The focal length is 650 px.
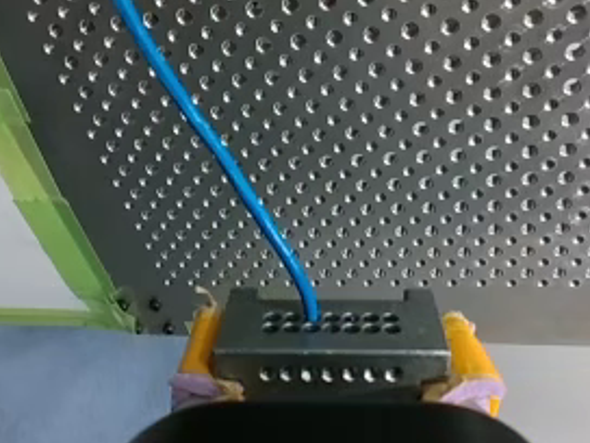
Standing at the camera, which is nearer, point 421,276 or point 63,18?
point 63,18

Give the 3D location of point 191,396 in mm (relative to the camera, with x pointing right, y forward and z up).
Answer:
(-18, 115, -31)

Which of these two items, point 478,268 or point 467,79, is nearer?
point 467,79

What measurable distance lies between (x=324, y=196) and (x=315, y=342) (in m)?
0.314

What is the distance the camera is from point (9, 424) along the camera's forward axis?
74.5 centimetres

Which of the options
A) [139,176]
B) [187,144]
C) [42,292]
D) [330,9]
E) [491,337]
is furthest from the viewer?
[42,292]

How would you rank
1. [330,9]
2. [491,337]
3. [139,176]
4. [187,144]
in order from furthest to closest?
[491,337]
[139,176]
[187,144]
[330,9]

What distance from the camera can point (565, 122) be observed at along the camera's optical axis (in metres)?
0.355

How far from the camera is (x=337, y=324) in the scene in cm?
11.9

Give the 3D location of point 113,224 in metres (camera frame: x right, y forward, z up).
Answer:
(-0.132, 0.485, -0.003)

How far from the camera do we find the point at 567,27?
31.9 cm

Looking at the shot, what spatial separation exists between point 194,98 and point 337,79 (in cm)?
8.9

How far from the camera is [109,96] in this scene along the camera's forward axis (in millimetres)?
406

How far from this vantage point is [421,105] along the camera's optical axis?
365 mm

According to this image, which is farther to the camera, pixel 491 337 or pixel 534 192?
pixel 491 337

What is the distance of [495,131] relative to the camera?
0.365 meters

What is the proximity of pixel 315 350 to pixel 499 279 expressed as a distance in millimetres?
357

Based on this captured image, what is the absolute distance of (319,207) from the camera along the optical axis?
0.431 m

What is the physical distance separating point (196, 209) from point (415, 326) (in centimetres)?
35.3

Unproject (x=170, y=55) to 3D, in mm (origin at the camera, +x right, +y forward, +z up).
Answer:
(-72, 383, 96)

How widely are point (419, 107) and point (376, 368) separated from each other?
0.274m

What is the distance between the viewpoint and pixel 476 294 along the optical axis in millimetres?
456

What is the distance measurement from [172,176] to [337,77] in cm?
14.0
